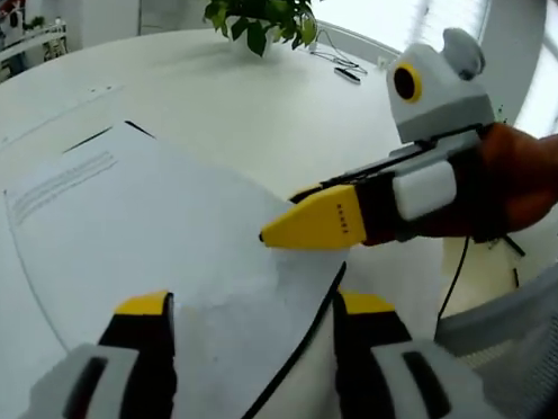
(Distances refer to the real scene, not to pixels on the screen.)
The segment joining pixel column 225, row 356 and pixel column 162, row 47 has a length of 834 mm.
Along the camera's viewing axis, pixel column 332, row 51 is 1214 mm out.
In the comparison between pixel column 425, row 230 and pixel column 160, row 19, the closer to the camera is pixel column 425, row 230.
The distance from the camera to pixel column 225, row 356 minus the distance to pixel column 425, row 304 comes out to -70 mm.
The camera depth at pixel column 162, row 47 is 572 mm.
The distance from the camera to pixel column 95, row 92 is 299 mm.
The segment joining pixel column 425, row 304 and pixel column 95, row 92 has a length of 584 mm.
